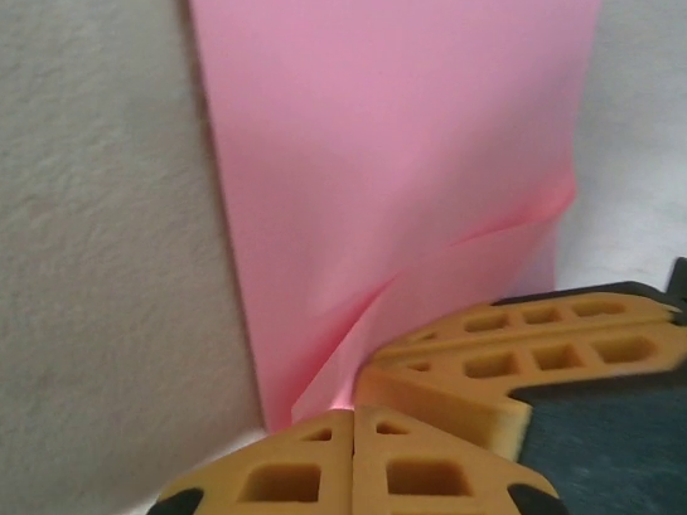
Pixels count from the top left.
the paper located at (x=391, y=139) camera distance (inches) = 3.4
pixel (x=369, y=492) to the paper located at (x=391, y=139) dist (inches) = 2.2
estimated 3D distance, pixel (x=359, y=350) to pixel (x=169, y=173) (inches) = 2.2
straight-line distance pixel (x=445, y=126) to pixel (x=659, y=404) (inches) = 2.3
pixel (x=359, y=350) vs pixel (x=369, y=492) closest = pixel (x=369, y=492)
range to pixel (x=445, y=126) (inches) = 3.7
